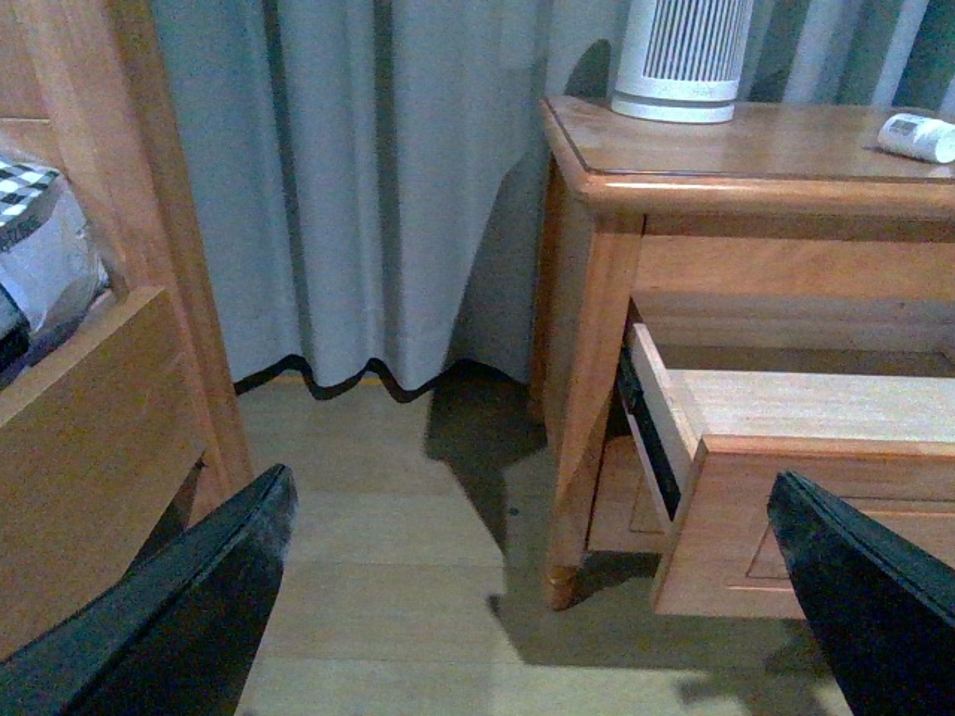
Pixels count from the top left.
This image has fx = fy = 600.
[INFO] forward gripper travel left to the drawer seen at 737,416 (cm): 28.7
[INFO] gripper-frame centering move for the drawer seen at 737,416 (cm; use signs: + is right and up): 18.6, -18.4
